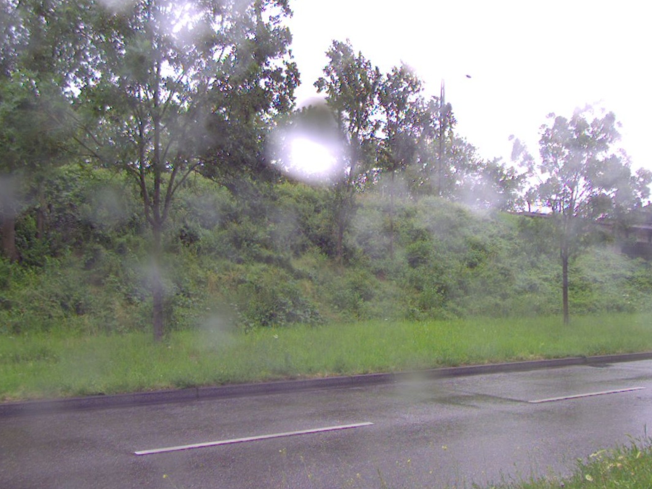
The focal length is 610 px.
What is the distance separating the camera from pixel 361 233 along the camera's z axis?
2757cm

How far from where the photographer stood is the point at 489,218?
114 ft

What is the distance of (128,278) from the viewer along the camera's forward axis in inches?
695

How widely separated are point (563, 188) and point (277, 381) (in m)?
13.1

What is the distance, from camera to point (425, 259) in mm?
26143

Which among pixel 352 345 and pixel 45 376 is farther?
pixel 352 345

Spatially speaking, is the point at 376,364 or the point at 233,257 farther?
the point at 233,257

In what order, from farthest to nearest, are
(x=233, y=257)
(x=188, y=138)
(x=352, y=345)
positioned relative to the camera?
1. (x=233, y=257)
2. (x=352, y=345)
3. (x=188, y=138)

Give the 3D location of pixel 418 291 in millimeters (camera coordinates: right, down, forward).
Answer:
(3339, 1648, 22138)

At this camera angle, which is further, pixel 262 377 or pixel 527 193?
pixel 527 193

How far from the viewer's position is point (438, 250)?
91.3 ft

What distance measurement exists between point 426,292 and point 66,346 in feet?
44.9

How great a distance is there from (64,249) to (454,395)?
40.1 ft

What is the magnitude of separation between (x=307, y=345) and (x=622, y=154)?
13636mm

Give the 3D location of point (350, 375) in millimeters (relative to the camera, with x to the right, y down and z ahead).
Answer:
(449, 2326, 11095)

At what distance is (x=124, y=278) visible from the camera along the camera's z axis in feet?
58.1

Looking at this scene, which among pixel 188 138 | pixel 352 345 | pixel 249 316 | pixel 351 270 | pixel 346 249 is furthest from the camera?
pixel 346 249

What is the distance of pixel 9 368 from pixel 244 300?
842 centimetres

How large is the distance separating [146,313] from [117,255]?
340cm

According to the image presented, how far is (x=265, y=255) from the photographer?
876 inches

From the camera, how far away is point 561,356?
14559 mm

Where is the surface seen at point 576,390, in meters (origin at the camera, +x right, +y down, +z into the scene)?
(3.98, 2.24, 9.83)

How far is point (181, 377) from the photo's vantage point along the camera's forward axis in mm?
9445
